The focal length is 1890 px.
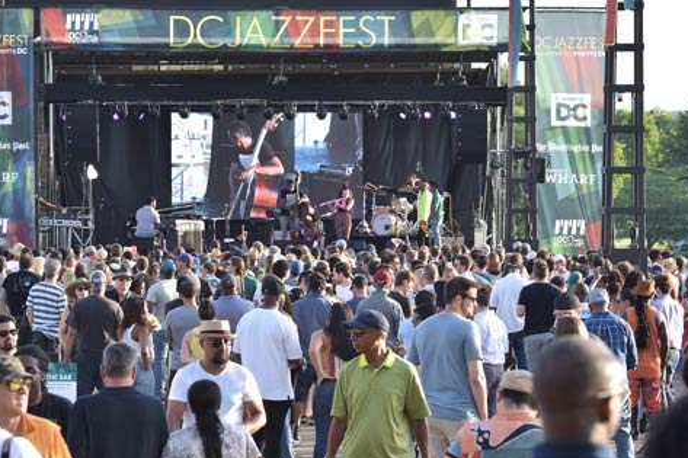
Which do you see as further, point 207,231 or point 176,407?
point 207,231

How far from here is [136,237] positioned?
35.7 metres

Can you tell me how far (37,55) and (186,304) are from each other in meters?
23.3

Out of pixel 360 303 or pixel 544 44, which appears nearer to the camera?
pixel 360 303

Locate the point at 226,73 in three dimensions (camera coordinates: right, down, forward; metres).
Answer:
(-2.52, -3.32, 40.33)

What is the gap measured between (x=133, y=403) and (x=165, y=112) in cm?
3414

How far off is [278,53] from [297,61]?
213cm

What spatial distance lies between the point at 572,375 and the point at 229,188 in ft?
124

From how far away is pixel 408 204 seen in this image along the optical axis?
3922 cm

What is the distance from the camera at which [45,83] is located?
37104 millimetres

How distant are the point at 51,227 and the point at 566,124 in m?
10.4

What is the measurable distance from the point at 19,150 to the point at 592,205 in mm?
11095

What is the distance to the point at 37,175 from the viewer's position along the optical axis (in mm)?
36685

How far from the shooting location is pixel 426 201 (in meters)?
37.0

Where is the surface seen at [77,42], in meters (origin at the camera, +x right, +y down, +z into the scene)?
(-5.06, -3.54, 35.80)

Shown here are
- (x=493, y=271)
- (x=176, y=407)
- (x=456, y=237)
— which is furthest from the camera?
(x=456, y=237)

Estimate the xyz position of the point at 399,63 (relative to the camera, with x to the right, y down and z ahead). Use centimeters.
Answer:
(116, -347, 3972)

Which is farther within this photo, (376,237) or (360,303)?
(376,237)

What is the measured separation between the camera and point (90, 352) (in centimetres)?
1433

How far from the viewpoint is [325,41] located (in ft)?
118

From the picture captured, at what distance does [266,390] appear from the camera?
13459 millimetres

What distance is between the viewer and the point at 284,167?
41582 mm

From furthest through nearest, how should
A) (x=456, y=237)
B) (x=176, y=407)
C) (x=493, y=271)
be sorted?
1. (x=456, y=237)
2. (x=493, y=271)
3. (x=176, y=407)
